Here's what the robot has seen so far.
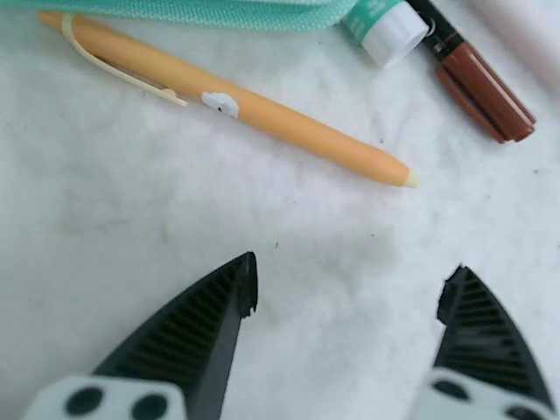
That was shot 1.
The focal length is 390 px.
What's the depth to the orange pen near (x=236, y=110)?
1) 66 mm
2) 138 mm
2
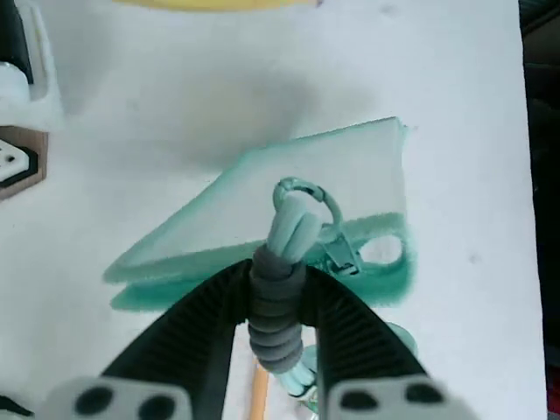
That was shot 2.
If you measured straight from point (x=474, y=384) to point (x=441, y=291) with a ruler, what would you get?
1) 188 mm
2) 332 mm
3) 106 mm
3
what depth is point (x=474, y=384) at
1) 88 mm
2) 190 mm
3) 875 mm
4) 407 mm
4
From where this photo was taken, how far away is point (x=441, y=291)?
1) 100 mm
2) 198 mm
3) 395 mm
3
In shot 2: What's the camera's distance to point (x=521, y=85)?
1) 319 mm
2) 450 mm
2
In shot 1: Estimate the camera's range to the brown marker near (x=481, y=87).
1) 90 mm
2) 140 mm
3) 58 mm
2
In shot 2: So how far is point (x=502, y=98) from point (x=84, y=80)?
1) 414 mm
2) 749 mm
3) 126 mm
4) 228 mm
1
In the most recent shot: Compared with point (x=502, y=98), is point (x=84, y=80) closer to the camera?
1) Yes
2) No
1
